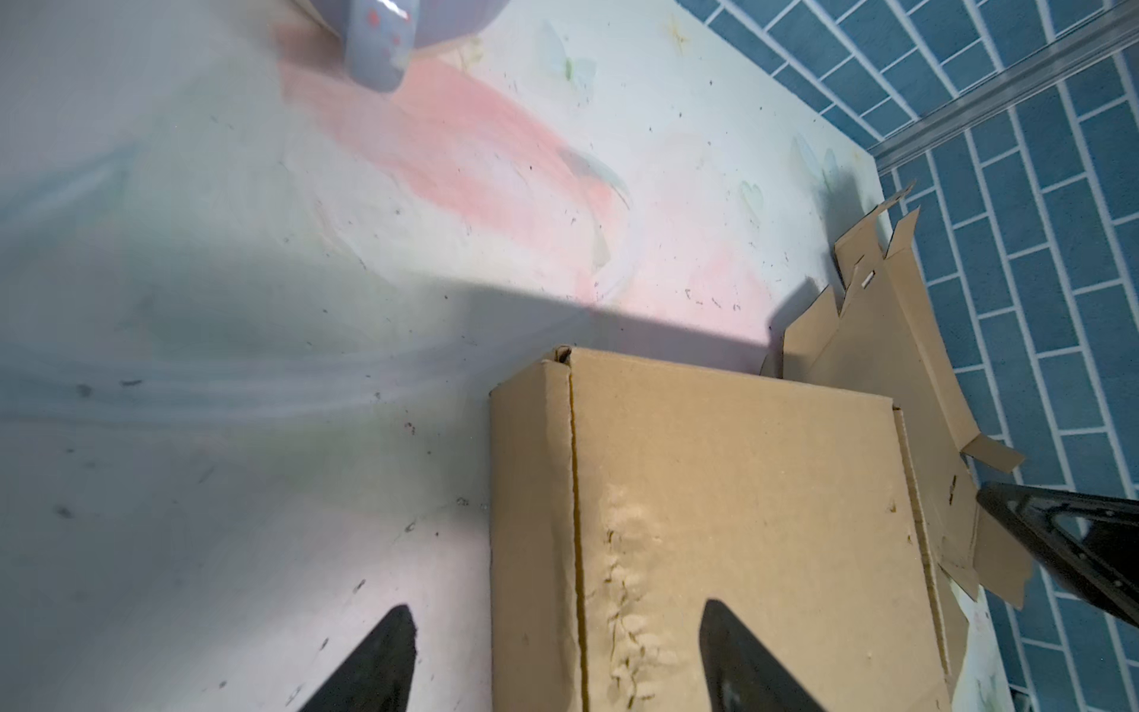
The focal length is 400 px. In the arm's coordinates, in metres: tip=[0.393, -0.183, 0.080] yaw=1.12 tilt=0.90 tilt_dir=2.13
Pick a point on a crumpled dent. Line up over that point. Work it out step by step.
Crumpled dent: at (629, 555)
Going straight down, the gripper lands at: (445, 578)
Gap right in the picture ≈ 0.041 m
Gap up in the picture ≈ 0.009 m
Picture right, in the arm's axes = (cos(yaw), sin(yaw)) = (cos(1.12), sin(1.12)) = (0.436, 0.900)
Picture up, in the arm's axes = (-sin(yaw), cos(yaw)) = (-0.900, 0.436)
Move = gap right × picture right + gap up × picture up = 0.041 × (0.436, 0.900) + 0.009 × (-0.900, 0.436) = (0.010, 0.041) m
New position = tip + move = (0.393, -0.183) + (0.010, 0.041) = (0.403, -0.142) m
Length of the move = √(0.010² + 0.041²) = 0.042 m
Lined up already (within 0.02 m)? 0.042 ≥ 0.02, so no
